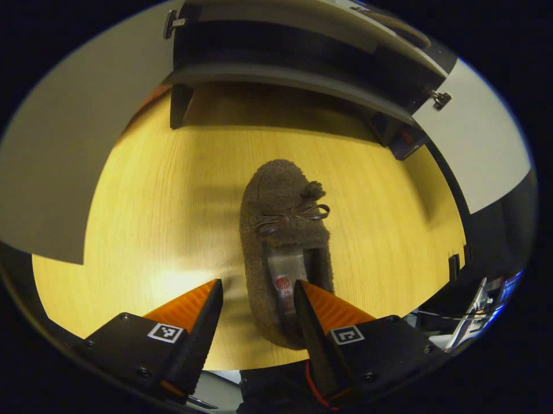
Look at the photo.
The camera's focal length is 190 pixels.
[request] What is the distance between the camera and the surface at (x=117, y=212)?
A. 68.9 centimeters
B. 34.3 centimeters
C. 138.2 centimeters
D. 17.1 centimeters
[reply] D. 17.1 centimeters
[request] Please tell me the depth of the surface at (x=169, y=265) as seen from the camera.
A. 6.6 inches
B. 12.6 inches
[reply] A. 6.6 inches
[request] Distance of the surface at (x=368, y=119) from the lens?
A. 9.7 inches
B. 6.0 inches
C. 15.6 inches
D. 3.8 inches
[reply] C. 15.6 inches
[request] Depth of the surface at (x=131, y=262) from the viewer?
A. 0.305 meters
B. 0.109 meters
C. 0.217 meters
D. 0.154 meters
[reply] D. 0.154 meters
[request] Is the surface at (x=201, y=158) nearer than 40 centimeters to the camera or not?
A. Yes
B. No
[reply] A. Yes
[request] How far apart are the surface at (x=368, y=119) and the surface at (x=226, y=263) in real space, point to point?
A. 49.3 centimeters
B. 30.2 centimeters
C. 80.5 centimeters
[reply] A. 49.3 centimeters
